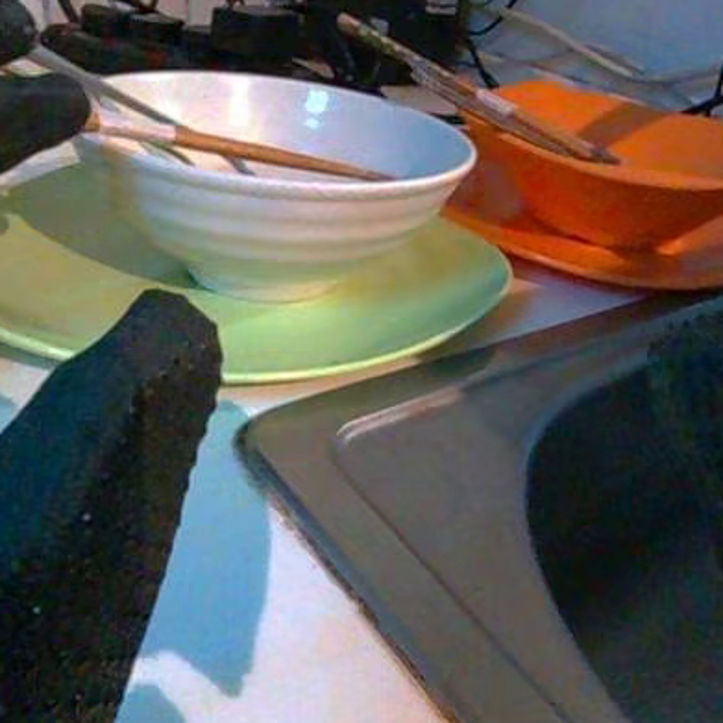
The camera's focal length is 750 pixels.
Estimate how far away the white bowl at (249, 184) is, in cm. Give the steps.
True size ≈ 12.2 cm
Edge pixels: (78, 150), (428, 220)
Size in the image = sqrt((428 - 78)^2 + (220 - 150)^2) = 357 px
Depth = focal length * true size / size in the image = 750 * 12.2 / 357 = 25.6 cm
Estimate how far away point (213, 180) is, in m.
0.23
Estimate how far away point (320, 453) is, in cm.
22.5
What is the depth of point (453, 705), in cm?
15.8
